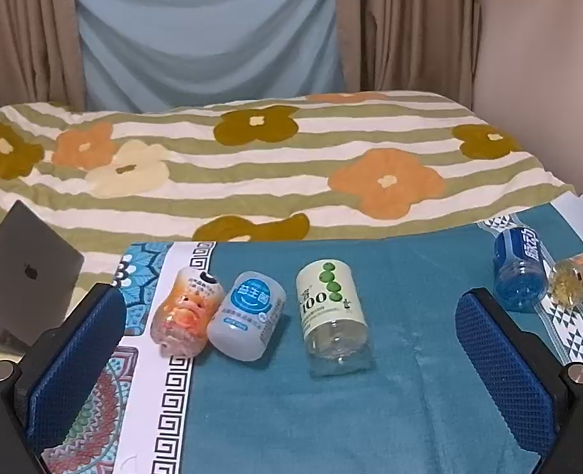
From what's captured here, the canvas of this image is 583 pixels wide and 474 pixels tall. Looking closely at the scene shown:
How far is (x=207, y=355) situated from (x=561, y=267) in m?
0.414

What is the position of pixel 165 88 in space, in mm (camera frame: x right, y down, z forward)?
(-541, -618, 1529)

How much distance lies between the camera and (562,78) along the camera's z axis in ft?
2.962

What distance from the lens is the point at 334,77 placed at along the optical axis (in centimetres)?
159.3

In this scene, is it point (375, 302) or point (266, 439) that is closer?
point (266, 439)

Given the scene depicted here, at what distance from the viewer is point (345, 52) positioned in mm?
1433

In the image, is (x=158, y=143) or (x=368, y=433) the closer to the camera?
(x=368, y=433)

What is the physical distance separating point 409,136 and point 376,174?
9.40 inches

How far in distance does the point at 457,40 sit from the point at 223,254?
1388 mm

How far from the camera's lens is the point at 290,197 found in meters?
0.926

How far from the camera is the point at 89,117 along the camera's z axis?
1.267 meters

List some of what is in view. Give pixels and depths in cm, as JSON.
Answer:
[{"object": "open grey laptop", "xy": [21, 273], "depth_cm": 62.1}, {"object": "teal-clothed table", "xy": [359, 454], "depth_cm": 30.7}, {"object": "white-and-blue cup", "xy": [245, 316], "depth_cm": 36.4}, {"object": "green-dotted cup", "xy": [333, 316], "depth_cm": 35.6}, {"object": "blue cup", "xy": [519, 267], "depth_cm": 38.3}, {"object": "flowered quilt", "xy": [231, 167], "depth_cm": 101.9}]

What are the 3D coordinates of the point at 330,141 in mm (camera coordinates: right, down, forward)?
(110, -271, 1091)

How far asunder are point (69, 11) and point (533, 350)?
5.505ft

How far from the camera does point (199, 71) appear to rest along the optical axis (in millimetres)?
1507

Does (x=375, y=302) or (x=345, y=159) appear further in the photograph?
(x=345, y=159)

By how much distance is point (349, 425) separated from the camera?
1.083 feet

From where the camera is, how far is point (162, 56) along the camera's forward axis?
143.8 cm
